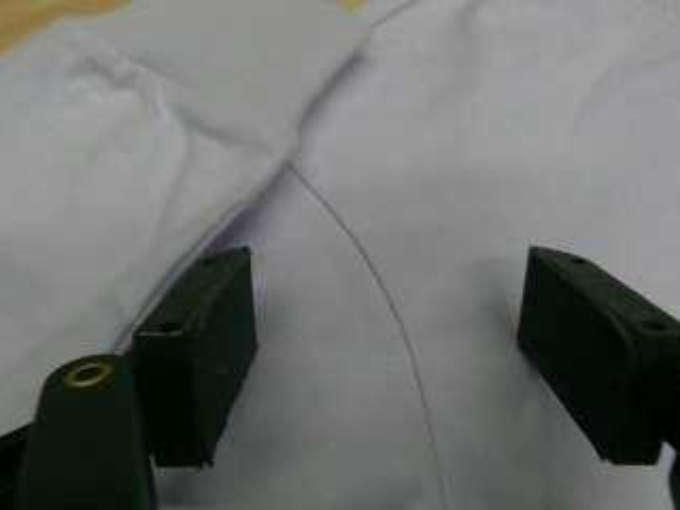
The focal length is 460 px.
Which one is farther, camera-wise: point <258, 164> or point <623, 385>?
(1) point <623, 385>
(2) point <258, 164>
(2)
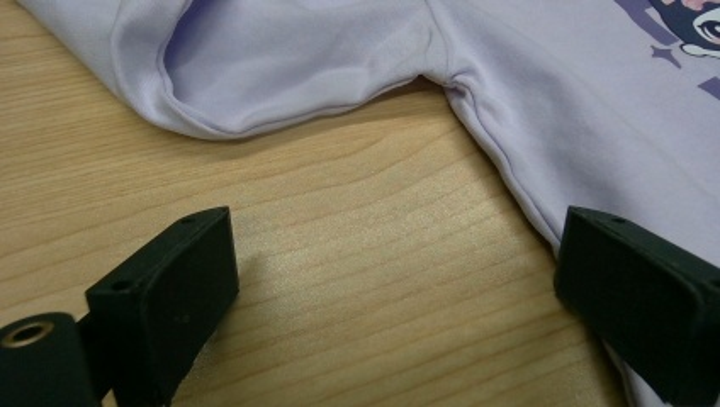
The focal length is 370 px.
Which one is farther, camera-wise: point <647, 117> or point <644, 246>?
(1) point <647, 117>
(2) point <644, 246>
(1)
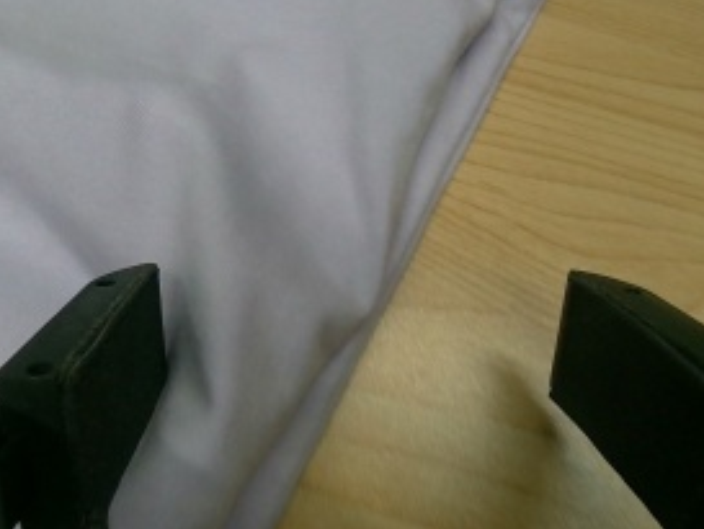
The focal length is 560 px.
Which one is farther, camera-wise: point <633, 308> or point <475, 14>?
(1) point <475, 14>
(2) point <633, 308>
(1)
